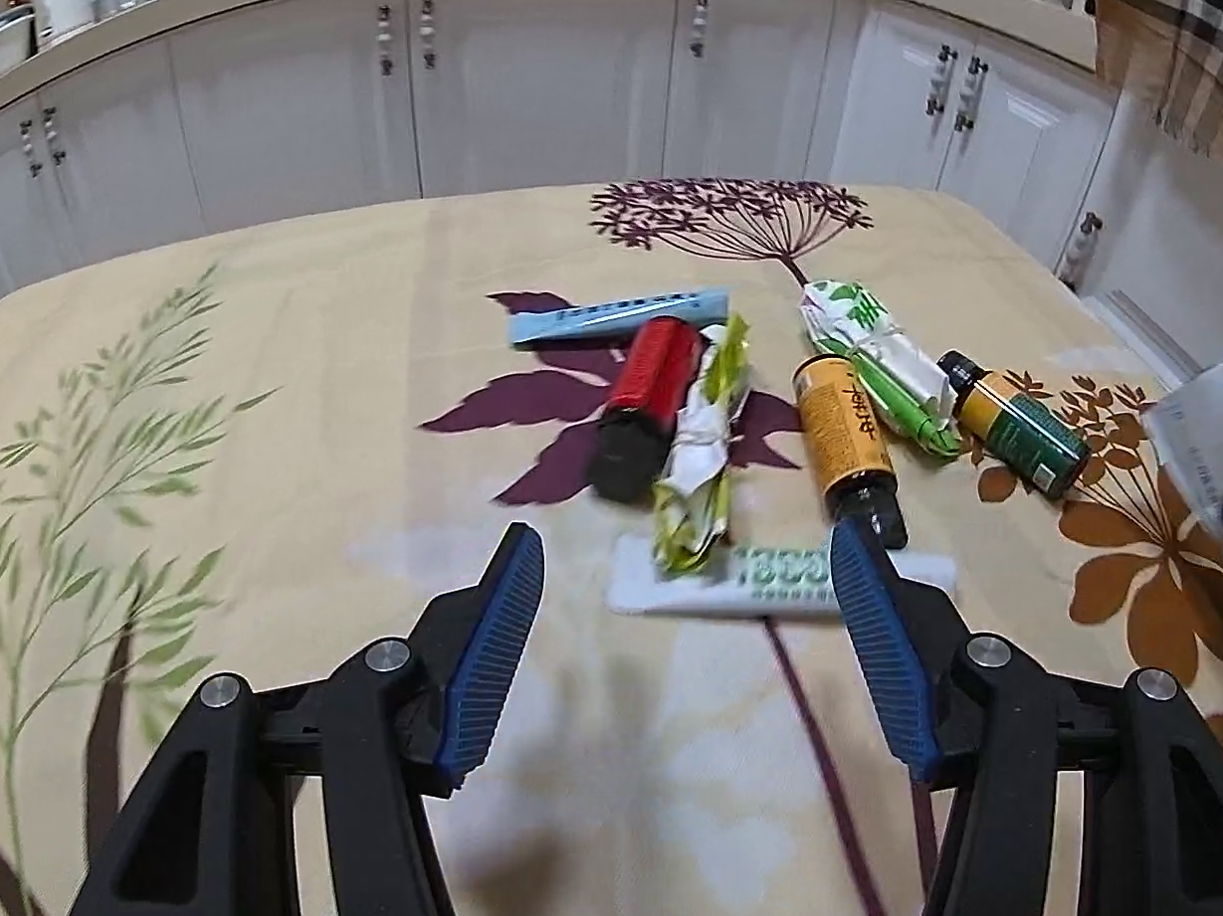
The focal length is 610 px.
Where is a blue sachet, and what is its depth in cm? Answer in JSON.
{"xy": [619, 315], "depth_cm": 23.6}
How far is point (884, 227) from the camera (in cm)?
34.0
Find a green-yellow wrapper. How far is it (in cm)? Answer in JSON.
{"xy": [704, 457], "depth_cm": 17.5}
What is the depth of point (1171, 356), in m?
0.521
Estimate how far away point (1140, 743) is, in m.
0.049
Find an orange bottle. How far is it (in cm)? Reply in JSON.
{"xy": [848, 442], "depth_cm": 18.1}
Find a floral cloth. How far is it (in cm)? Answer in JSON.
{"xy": [281, 511], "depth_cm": 16.1}
